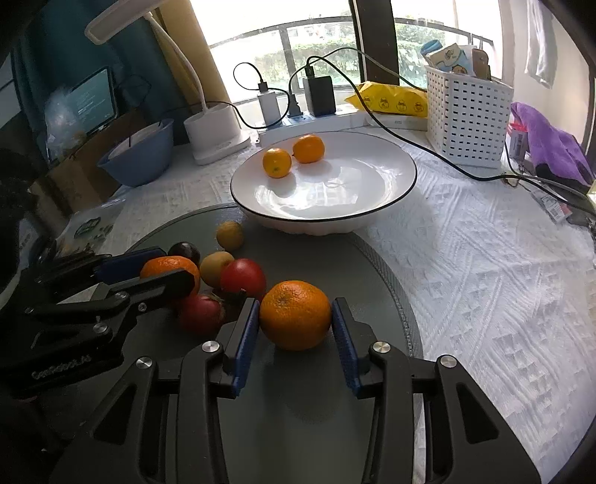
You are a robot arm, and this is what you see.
- Would the gripper need to open wider for the red fruit seen at <241, 274> than for the blue bowl seen at <137, 165>?
1: yes
2: no
- 2
- Two boxes are each made to snugly fit one item, the red fruit seen at <241, 274> or the blue bowl seen at <137, 165>. Which box is made for the blue bowl seen at <137, 165>, the smaller box or the bigger box?
1: the bigger box
2: the smaller box
- 1
- Going by the picture, should the blue bowl seen at <137, 165> be shifted right or left to make it less off-centre?
1: right
2: left
- 1
